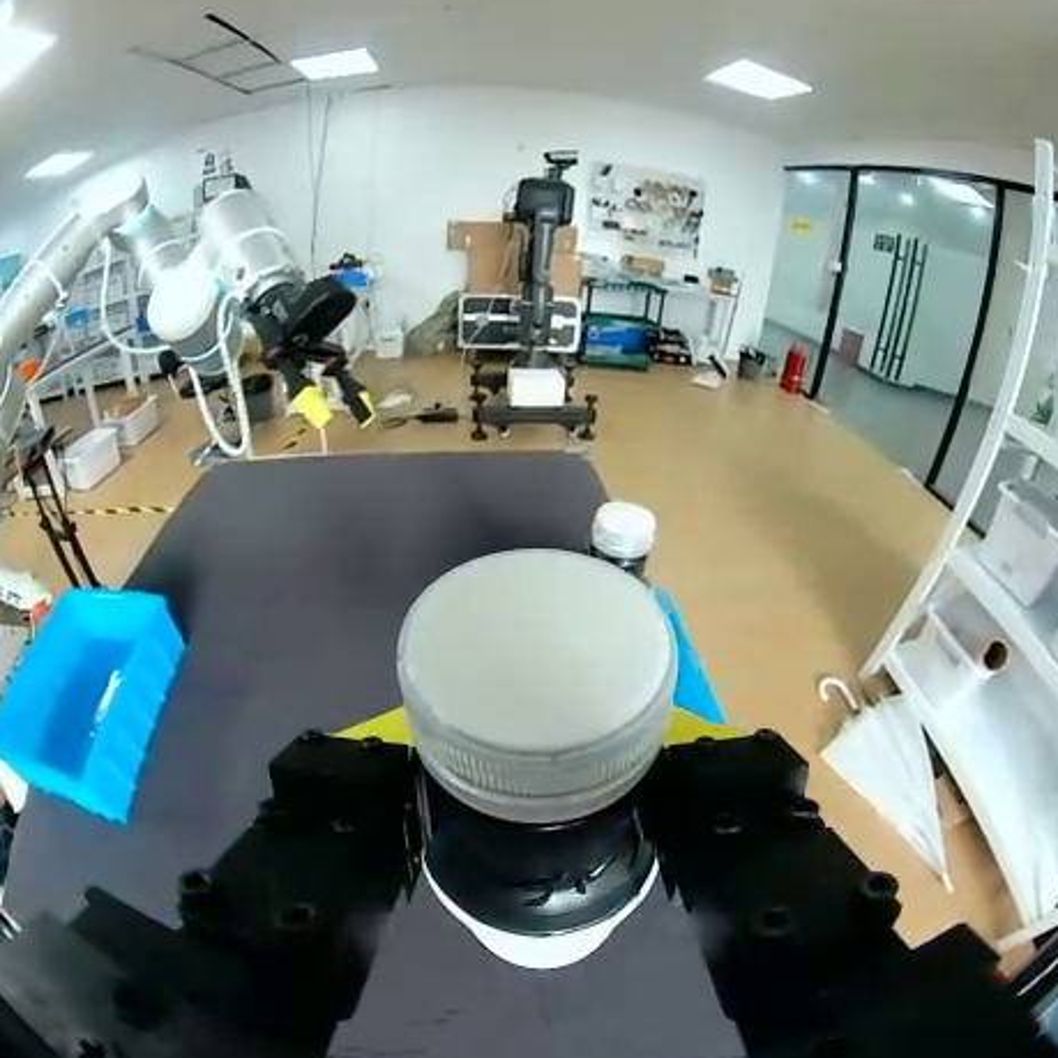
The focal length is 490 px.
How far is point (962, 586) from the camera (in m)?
1.146
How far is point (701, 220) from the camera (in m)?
3.783
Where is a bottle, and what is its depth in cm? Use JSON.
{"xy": [621, 526], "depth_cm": 30.9}
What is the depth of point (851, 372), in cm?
340.0
